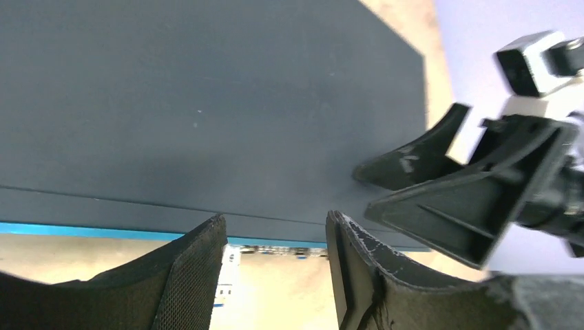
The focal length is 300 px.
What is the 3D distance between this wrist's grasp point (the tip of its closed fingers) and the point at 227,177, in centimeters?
7.5

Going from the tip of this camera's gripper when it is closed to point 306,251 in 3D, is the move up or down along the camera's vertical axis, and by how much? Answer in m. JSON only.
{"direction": "down", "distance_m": 0.055}

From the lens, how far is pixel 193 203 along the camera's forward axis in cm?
19.0

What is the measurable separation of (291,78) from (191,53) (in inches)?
3.56

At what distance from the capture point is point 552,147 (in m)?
0.165

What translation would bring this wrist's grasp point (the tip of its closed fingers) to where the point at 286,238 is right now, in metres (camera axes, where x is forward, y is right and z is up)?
(0.086, 0.000, -0.032)

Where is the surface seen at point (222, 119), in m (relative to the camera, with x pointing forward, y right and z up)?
(0.212, -0.053, 0.034)

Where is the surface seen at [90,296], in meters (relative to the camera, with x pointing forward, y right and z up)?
(0.048, -0.034, -0.021)

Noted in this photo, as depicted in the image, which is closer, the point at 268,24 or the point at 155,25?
the point at 155,25

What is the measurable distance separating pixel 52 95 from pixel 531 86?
0.301 meters

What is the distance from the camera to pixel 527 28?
0.535 m

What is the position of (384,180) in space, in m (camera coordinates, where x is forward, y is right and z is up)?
(0.293, 0.087, -0.013)

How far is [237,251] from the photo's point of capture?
0.772 feet

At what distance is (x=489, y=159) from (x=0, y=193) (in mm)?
260

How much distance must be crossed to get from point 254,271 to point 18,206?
172 millimetres

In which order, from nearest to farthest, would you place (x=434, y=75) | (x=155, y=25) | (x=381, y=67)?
(x=155, y=25) < (x=381, y=67) < (x=434, y=75)

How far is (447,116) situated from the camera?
278 millimetres

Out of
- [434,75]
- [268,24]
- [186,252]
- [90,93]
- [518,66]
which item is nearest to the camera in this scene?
[186,252]

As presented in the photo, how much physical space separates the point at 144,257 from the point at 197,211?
10.2cm

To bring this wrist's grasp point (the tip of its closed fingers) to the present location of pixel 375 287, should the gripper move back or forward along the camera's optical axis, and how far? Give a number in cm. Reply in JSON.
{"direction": "back", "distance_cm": 6.5}

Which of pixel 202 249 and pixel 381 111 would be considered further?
pixel 381 111

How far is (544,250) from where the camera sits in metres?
0.575

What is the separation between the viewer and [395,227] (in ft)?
0.662

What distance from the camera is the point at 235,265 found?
0.243m

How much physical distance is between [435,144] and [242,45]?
0.195 m

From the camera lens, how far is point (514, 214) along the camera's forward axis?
0.176 m

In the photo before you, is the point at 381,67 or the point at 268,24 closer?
the point at 268,24
